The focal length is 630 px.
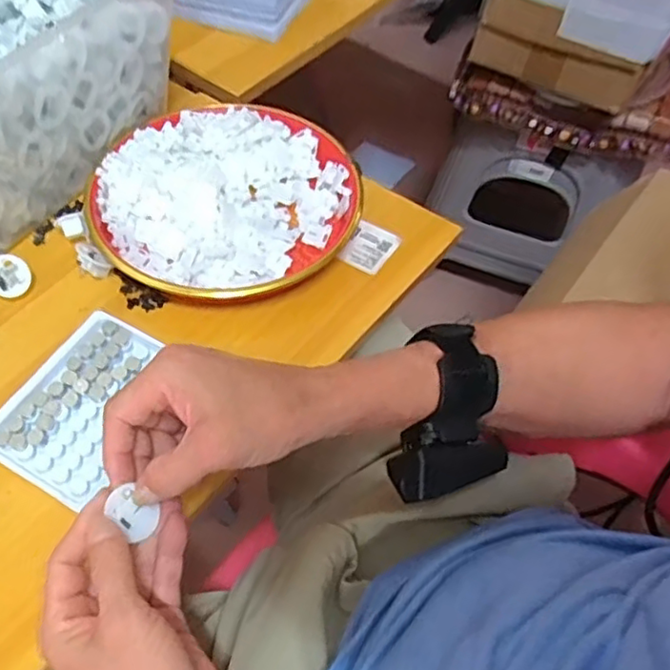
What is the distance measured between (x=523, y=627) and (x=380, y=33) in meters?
1.444

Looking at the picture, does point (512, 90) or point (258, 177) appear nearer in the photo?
point (258, 177)

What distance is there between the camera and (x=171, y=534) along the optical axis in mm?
335

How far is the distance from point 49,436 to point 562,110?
0.754m

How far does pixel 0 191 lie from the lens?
1.514 ft

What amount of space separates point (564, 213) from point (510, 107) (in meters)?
0.197

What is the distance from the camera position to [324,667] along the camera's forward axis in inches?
13.19

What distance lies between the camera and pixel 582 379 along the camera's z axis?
378 mm

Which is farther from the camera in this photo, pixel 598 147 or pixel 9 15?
pixel 598 147

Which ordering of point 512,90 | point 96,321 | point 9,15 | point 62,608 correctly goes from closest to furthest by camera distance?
point 62,608 → point 96,321 → point 9,15 → point 512,90

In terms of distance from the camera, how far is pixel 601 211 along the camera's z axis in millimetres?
726

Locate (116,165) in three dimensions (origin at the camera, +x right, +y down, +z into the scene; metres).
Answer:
(-0.181, -0.136, 0.518)

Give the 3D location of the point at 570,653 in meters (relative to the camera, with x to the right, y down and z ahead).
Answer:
(0.103, 0.142, 0.278)

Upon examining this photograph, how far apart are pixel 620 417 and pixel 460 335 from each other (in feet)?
0.361

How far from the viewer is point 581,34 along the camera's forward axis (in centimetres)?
80.3

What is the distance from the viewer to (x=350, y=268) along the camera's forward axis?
1.692ft

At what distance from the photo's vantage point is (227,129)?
0.556 metres

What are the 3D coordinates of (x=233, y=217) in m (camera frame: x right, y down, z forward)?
(-0.085, -0.090, 0.515)

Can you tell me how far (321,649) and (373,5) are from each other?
662mm

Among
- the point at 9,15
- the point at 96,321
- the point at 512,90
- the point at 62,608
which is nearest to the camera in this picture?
the point at 62,608

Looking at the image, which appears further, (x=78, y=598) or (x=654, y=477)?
(x=654, y=477)

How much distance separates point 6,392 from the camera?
418mm

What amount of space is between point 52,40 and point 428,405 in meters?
0.352
